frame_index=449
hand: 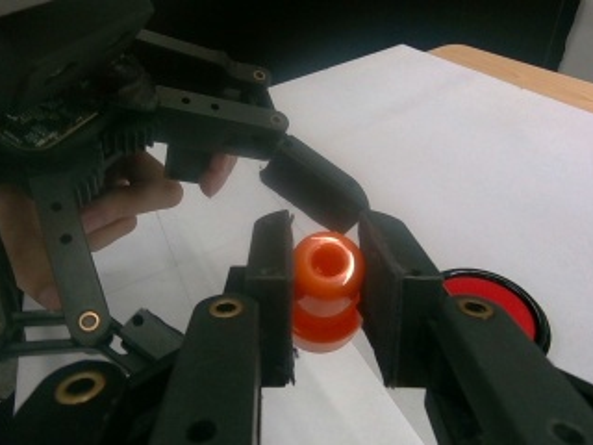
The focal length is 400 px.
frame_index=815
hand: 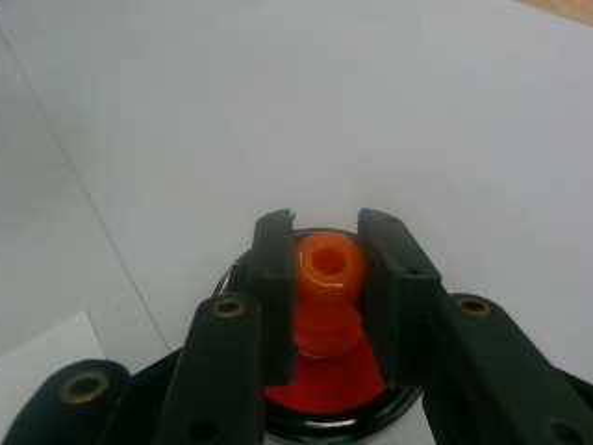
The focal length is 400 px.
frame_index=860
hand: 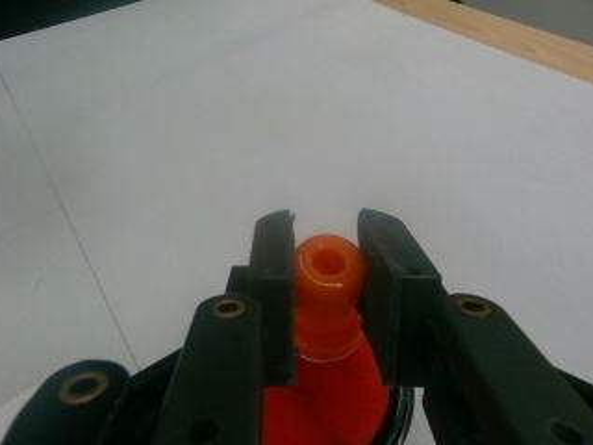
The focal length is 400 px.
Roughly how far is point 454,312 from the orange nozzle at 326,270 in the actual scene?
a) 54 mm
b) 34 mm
b
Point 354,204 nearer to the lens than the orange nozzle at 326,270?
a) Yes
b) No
b
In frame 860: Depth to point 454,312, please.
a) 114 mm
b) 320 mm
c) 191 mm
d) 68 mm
d
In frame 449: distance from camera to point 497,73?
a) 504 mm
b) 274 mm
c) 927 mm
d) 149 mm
a
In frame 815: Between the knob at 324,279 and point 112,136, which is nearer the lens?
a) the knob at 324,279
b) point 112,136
a
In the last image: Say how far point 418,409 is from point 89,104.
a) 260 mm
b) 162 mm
a
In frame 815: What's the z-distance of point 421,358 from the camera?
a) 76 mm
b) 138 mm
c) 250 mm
a
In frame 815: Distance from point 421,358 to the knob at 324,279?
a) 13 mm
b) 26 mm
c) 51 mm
b
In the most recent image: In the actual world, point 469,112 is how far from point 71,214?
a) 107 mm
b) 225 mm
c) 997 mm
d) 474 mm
b
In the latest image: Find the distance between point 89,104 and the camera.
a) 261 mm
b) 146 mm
a
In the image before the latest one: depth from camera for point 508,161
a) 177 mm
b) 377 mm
a
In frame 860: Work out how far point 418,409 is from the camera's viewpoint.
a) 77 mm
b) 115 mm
b
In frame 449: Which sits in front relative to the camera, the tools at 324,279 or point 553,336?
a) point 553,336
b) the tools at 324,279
b
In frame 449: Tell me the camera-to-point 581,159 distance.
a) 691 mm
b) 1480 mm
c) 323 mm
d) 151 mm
c
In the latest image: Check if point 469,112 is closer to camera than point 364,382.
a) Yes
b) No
b
